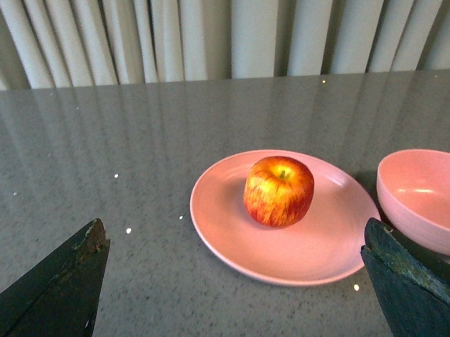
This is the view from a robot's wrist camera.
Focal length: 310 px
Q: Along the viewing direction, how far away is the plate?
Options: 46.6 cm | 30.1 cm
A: 30.1 cm
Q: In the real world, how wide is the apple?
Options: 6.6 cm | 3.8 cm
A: 6.6 cm
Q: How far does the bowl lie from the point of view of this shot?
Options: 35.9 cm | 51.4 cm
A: 35.9 cm
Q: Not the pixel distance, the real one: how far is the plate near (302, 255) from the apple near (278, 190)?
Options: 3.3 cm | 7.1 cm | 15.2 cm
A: 7.1 cm
